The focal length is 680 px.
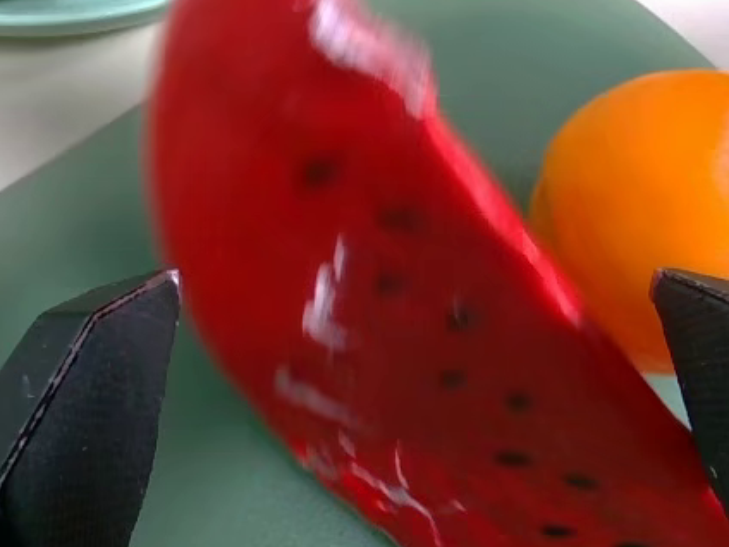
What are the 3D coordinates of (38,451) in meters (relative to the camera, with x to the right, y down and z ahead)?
(-0.030, 0.016, 0.062)

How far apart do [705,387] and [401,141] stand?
1.98 inches

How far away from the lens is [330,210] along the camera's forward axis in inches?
3.82

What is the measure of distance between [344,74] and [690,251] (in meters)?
0.089

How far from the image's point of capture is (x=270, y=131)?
0.307 feet

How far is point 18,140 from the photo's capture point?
163mm

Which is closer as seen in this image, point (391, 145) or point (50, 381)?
point (50, 381)

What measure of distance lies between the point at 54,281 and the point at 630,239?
12.6cm

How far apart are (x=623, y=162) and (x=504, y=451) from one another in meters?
0.068

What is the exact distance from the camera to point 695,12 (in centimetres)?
23.5

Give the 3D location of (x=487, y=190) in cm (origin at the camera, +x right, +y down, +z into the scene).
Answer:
(1.6, -1.1, 8.9)

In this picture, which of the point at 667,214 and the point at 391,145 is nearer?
the point at 391,145

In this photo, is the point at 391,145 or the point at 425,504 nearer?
the point at 391,145

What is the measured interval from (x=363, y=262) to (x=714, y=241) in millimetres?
81

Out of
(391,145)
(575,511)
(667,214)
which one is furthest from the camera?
(667,214)

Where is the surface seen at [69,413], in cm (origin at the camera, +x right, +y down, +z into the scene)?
(-2.9, 1.4, 6.7)

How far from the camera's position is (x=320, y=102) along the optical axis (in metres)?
0.088

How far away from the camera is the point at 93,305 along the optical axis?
7.9cm

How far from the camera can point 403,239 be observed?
0.094 m

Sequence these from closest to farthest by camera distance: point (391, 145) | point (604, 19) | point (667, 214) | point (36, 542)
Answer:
point (36, 542)
point (391, 145)
point (667, 214)
point (604, 19)

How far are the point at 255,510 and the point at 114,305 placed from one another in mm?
83

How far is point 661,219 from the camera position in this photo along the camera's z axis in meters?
0.139

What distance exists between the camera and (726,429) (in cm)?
8.4
